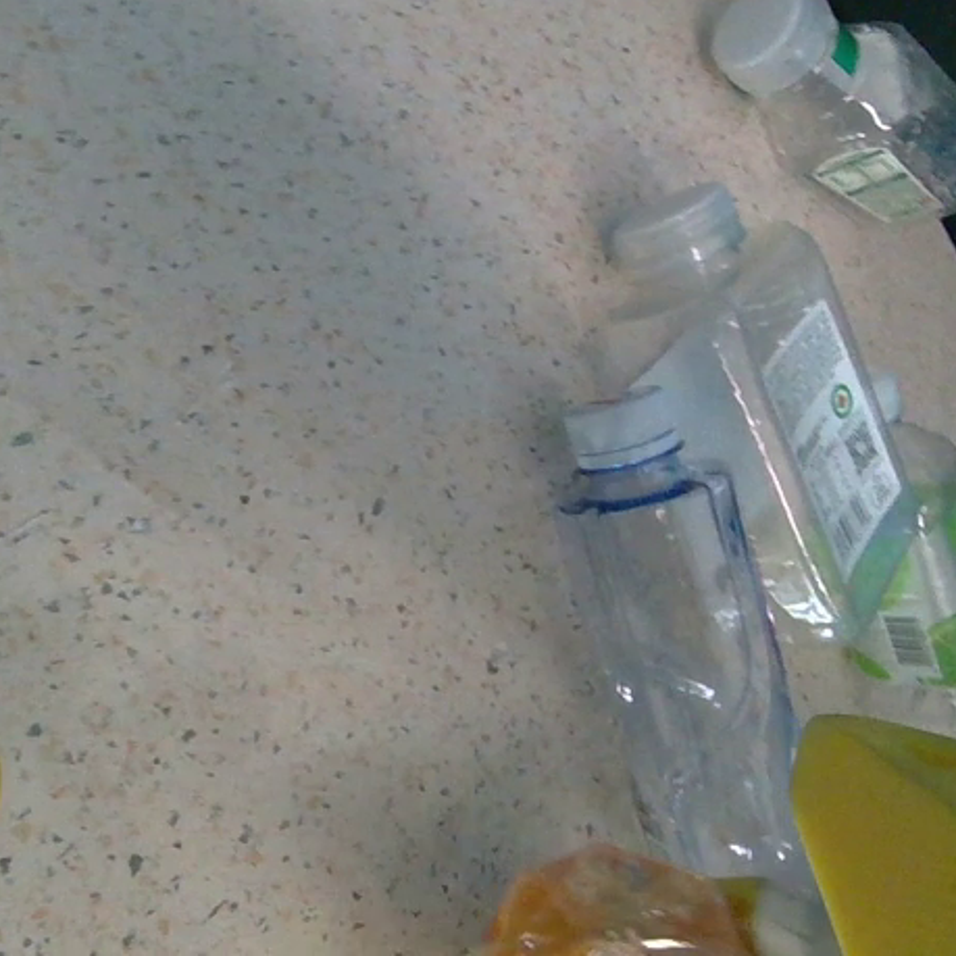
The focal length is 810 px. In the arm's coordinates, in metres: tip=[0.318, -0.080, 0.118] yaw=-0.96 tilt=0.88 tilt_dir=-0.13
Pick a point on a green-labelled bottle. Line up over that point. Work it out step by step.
Green-labelled bottle: pixel (948, 592)
Going straight down, the gripper lands at: (85, 664)
Offset right in the image ≈ 0.333 m
Offset up in the image ≈ 0.011 m
Image right, in the arm's axes = (cos(yaw), sin(yaw)) = (cos(-0.96), sin(-0.96)) = (0.574, -0.819)
Image up, in the arm's axes = (-sin(yaw), cos(yaw)) = (0.819, 0.574)
Move = offset right * image right + offset up * image up = 0.333 * (0.574, -0.819) + 0.011 * (0.819, 0.574) = (0.200, -0.266) m
Target = tip + move = (0.318, -0.080) + (0.200, -0.266) = (0.518, -0.346) m
Distance to move = sqrt(0.200^2 + (-0.266)^2) = 0.333 m
Lined up to begin with (within 0.02 m)? 0.333 >= 0.02, so no
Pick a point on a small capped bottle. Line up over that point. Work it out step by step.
Small capped bottle: pixel (850, 103)
Going straight down, the gripper lands at: (85, 664)
Offset right in the image ≈ 0.299 m
Offset up in the image ≈ 0.220 m
Image right, in the arm's axes = (cos(yaw), sin(yaw)) = (cos(-0.96), sin(-0.96)) = (0.574, -0.819)
Image up, in the arm's axes = (-sin(yaw), cos(yaw)) = (0.819, 0.574)
Move = offset right * image right + offset up * image up = 0.299 * (0.574, -0.819) + 0.220 * (0.819, 0.574) = (0.352, -0.119) m
Target = tip + move = (0.318, -0.080) + (0.352, -0.119) = (0.670, -0.199) m
Distance to move = sqrt(0.352^2 + (-0.119)^2) = 0.372 m
Lined up to begin with (within 0.02 m)? 0.372 >= 0.02, so no
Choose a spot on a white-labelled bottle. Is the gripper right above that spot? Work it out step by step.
White-labelled bottle: pixel (788, 403)
Going straight down, the gripper lands at: (85, 664)
Offset right in the image ≈ 0.210 m
Offset up in the image ≈ 0.075 m
Image right, in the arm's axes = (cos(yaw), sin(yaw)) = (cos(-0.96), sin(-0.96)) = (0.574, -0.819)
Image up, in the arm's axes = (-sin(yaw), cos(yaw)) = (0.819, 0.574)
Move = offset right * image right + offset up * image up = 0.210 * (0.574, -0.819) + 0.075 * (0.819, 0.574) = (0.182, -0.129) m
Target = tip + move = (0.318, -0.080) + (0.182, -0.129) = (0.500, -0.209) m
Distance to move = sqrt(0.182^2 + (-0.129)^2) = 0.223 m
Lined up (within 0.02 m)? 0.223 >= 0.02, so no
